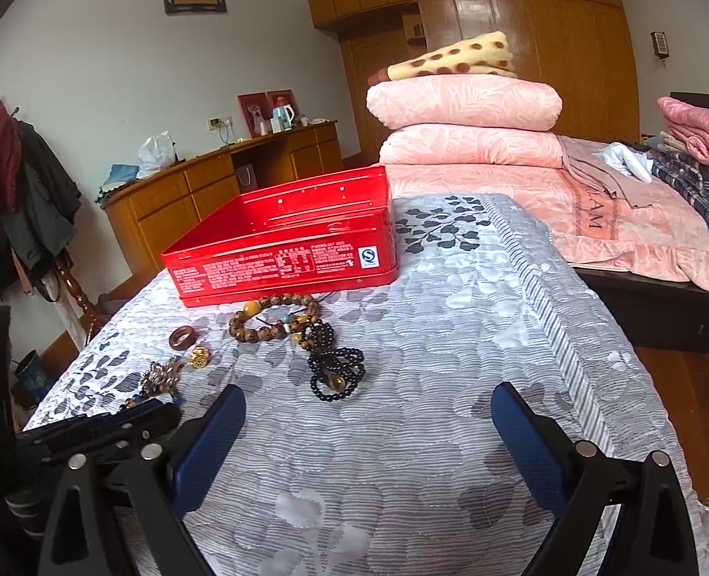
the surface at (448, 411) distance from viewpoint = 150 millimeters
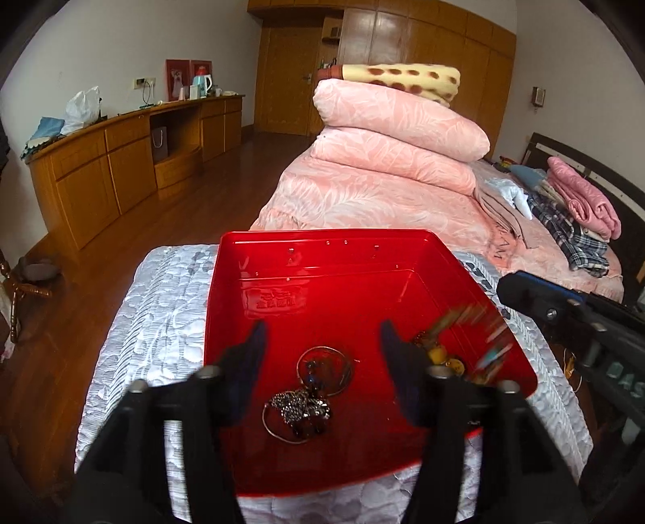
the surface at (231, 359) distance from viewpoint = 85 millimeters
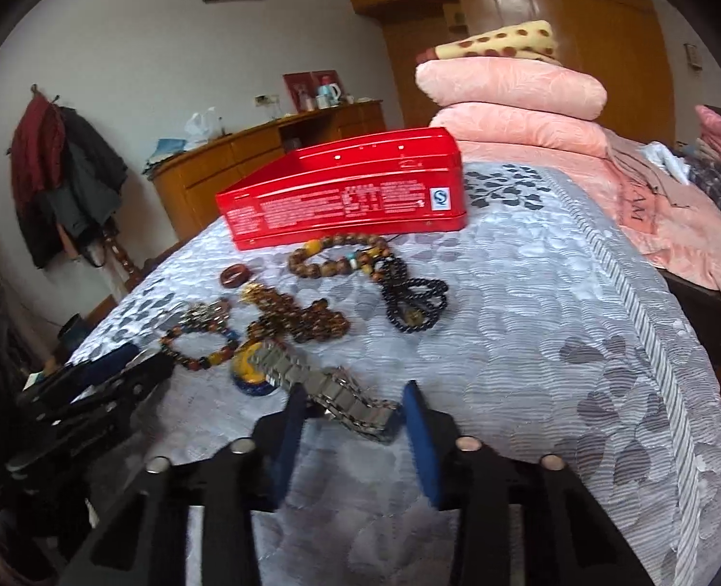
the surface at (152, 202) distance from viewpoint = 1521 millimeters
